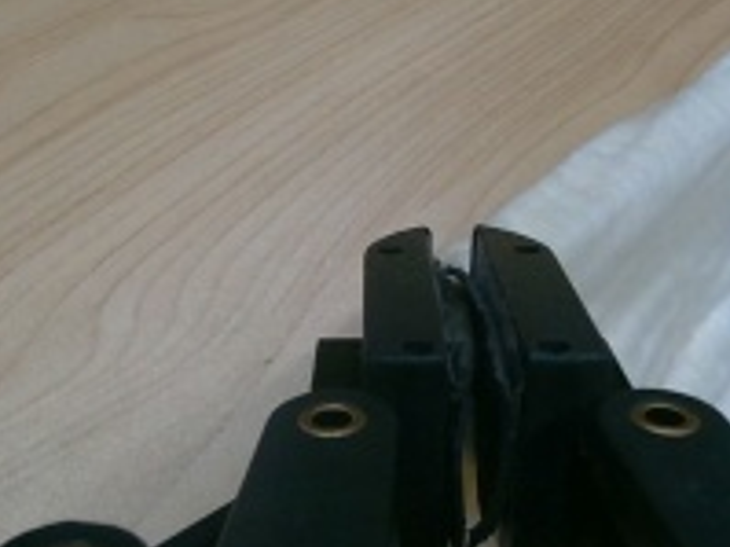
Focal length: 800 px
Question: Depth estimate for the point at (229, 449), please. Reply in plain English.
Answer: Its depth is about 159 millimetres.

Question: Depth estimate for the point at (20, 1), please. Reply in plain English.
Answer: Its depth is about 223 millimetres.

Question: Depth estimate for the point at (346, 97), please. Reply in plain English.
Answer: Its depth is about 213 millimetres.

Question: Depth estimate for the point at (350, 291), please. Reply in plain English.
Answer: Its depth is about 181 millimetres.

